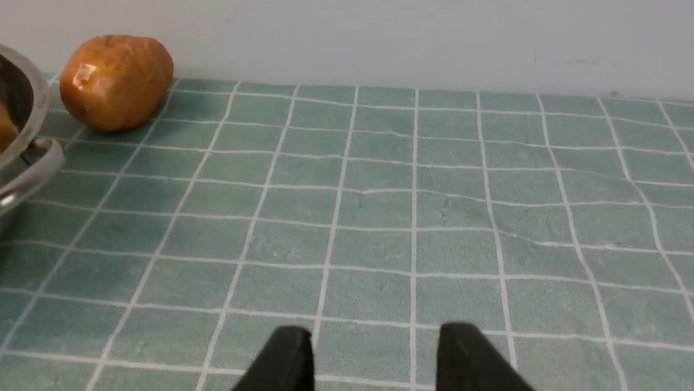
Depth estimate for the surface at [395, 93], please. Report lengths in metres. 0.545 m
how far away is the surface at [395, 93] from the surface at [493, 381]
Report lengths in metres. 0.463 m
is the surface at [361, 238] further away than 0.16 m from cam yes
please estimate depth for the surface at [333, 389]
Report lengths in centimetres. 31.0 cm
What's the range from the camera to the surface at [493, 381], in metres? 0.094 m
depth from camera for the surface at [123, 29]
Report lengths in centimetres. 56.0 cm
